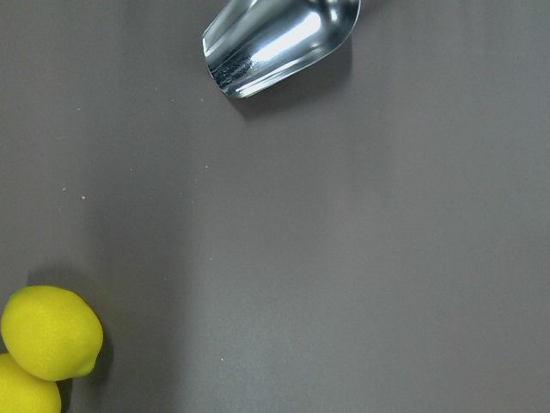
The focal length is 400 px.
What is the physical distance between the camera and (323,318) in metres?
0.37

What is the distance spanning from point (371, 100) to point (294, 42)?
9.1cm

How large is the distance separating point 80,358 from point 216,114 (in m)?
0.24

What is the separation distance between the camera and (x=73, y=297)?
1.120 ft

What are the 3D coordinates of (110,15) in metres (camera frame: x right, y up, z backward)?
(-0.157, 0.179, -0.376)

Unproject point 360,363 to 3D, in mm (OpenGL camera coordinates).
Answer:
(79, -149, -374)

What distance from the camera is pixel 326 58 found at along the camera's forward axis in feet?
1.24

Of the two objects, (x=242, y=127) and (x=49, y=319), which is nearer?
(x=49, y=319)

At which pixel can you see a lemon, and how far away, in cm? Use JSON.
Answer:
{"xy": [51, 334], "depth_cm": 31.4}

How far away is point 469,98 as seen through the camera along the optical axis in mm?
379

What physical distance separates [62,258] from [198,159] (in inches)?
6.17

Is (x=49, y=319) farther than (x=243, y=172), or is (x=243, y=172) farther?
(x=243, y=172)

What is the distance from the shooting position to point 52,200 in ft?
1.22

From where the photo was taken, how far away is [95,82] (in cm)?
37.4

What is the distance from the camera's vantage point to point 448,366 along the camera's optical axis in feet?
1.23

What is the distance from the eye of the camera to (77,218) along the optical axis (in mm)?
372

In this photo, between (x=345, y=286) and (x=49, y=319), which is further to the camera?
(x=345, y=286)

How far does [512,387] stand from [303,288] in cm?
22.0
